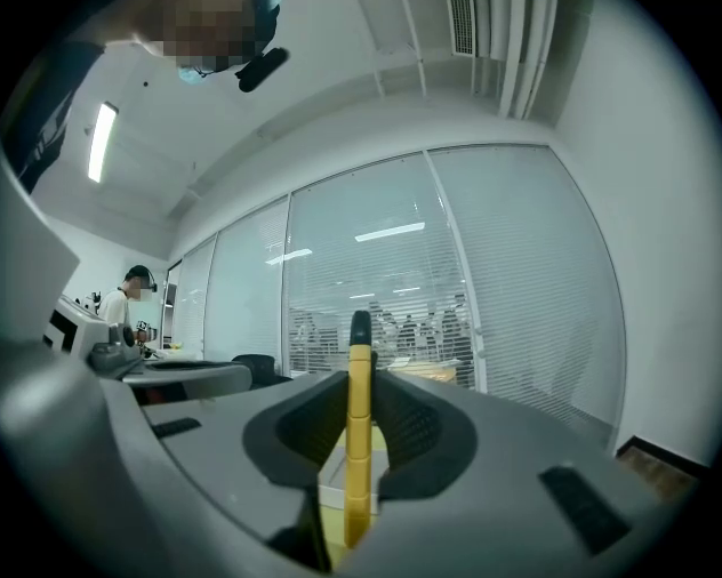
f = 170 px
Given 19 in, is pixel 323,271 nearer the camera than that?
no
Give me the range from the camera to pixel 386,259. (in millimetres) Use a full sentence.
Looking through the camera, pixel 386,259 is about 890 mm away.
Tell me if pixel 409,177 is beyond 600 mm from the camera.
yes
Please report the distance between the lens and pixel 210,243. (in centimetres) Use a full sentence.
The camera sees pixel 210,243 at a depth of 157.9 cm.
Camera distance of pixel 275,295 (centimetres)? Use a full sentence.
The range from the camera to pixel 275,295 is 107.9 cm.
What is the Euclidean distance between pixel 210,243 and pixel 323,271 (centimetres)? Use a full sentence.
Pixel 210,243 and pixel 323,271 sit about 166.8 cm from each other.
